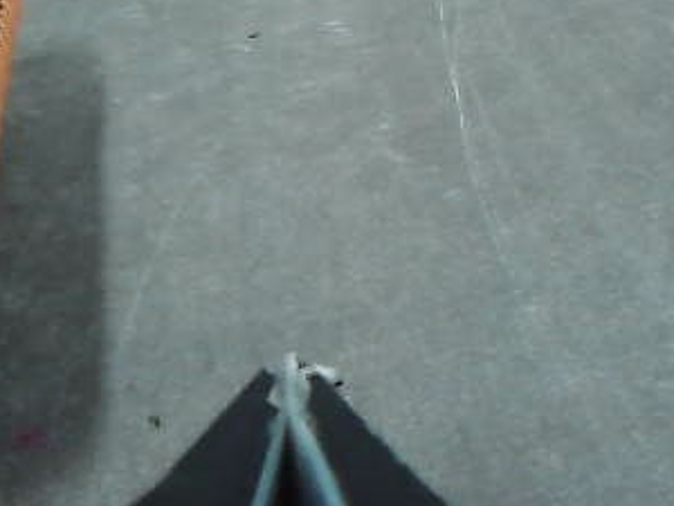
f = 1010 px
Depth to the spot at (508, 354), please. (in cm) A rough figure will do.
30 centimeters

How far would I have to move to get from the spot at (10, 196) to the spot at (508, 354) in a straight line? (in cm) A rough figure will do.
21 centimeters

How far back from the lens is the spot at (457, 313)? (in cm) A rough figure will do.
32 centimeters

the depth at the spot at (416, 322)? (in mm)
317 millimeters

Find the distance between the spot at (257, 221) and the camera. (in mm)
367 millimeters

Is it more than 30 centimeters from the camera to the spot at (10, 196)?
yep

